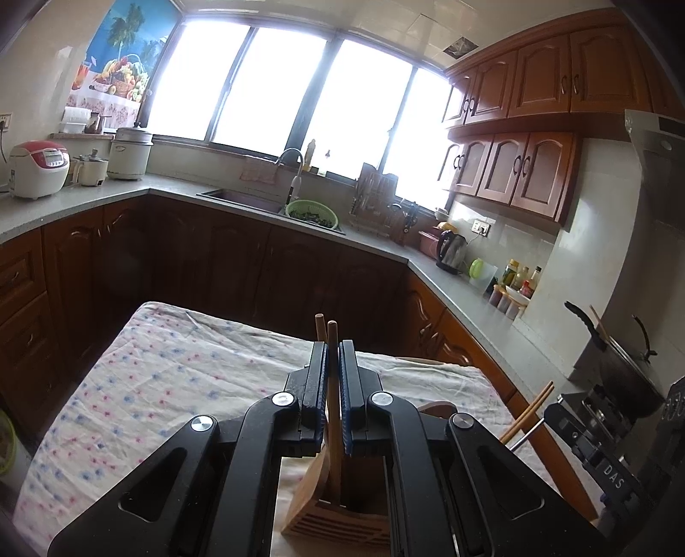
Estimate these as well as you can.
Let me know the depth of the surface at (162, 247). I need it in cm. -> 119.6 centimeters
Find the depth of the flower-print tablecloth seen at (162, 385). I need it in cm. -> 28.2 centimeters
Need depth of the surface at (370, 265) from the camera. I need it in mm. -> 1323 millimeters
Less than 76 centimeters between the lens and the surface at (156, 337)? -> yes
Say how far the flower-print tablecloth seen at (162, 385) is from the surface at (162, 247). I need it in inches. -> 46.1 inches
